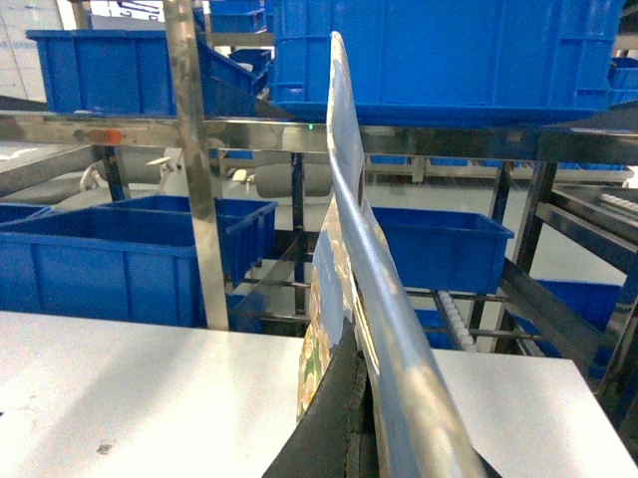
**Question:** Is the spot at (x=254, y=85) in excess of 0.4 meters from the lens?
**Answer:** Yes.

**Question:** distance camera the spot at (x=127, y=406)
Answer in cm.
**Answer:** Approximately 54.0 centimeters.

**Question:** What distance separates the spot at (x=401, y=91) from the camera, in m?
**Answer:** Approximately 0.496 meters.

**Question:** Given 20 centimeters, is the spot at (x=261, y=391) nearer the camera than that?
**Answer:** No.

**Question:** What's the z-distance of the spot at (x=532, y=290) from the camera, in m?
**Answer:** Approximately 1.041 meters.

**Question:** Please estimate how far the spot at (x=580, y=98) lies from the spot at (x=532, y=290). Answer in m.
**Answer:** Approximately 0.675 meters.

